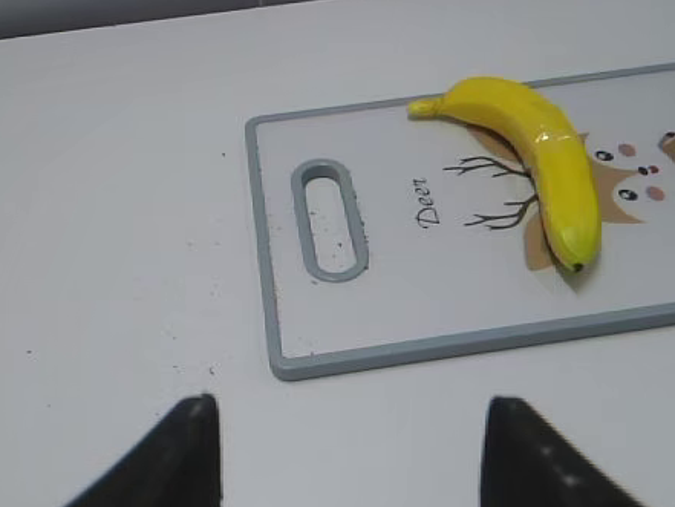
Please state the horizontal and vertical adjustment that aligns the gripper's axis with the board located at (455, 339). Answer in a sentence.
You'd move 2.4 inches to the right and 4.7 inches down.

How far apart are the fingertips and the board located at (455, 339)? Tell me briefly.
My estimate: 12.0 inches.

